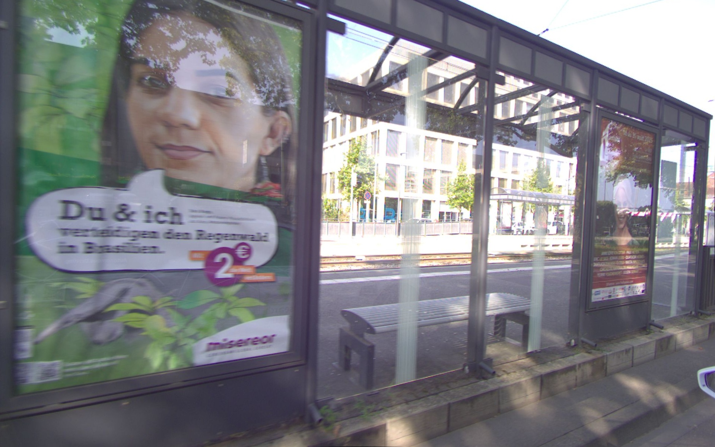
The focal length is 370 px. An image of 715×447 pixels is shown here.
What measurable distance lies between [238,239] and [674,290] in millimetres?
5420

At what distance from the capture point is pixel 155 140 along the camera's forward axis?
1.67 m

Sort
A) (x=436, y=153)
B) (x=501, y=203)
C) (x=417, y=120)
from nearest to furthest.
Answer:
(x=417, y=120), (x=501, y=203), (x=436, y=153)

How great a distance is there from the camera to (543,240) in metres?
21.0

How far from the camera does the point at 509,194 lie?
23.0 metres

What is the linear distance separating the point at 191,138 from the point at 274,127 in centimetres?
40

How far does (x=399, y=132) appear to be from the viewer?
232 centimetres

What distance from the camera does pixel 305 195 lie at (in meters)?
2.01

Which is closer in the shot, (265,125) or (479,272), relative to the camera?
(265,125)

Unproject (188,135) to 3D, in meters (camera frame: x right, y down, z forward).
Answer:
(-0.82, -0.42, 1.75)

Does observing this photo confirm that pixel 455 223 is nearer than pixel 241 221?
No

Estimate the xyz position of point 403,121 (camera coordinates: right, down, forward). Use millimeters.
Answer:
(279, -647, 2351)

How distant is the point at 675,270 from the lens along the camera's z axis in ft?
15.2

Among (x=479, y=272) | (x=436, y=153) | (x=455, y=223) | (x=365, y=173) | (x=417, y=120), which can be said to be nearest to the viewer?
(x=417, y=120)

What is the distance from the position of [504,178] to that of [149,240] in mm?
55793

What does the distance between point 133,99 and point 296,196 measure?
839 mm

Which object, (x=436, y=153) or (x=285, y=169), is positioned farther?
(x=436, y=153)

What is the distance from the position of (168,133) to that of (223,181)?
321 millimetres

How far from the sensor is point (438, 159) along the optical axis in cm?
4588

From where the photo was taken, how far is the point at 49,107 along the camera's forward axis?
57.0 inches

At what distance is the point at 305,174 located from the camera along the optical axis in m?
1.98

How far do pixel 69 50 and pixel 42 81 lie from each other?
0.56 feet

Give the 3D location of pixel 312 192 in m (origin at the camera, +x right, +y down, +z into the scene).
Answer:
(-0.25, -0.17, 1.94)
